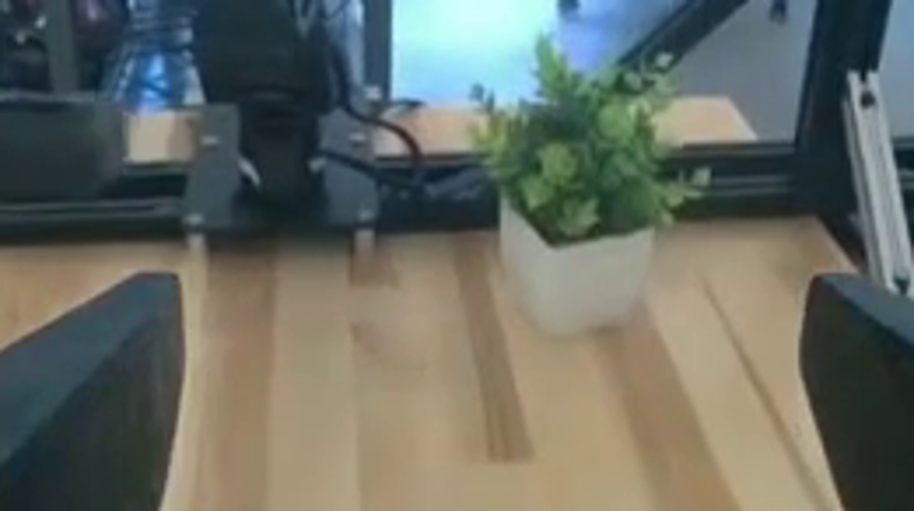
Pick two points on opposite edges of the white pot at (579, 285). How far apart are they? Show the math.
True size ≈ 8.1 cm
Edges: (503, 264), (645, 289)
Size in pixels = √((645 - 503)² + (289 - 264)²) = 144 px
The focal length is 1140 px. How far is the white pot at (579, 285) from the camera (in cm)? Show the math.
Depth = focal length · true size / size in pixels = 1140 · 8.1 / 144 = 64.1 cm
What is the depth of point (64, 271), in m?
0.704
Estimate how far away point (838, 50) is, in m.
0.707
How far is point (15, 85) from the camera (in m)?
2.511
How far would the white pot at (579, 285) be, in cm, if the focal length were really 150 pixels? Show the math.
Depth = focal length · true size / size in pixels = 150 · 8.1 / 144 = 8.4 cm
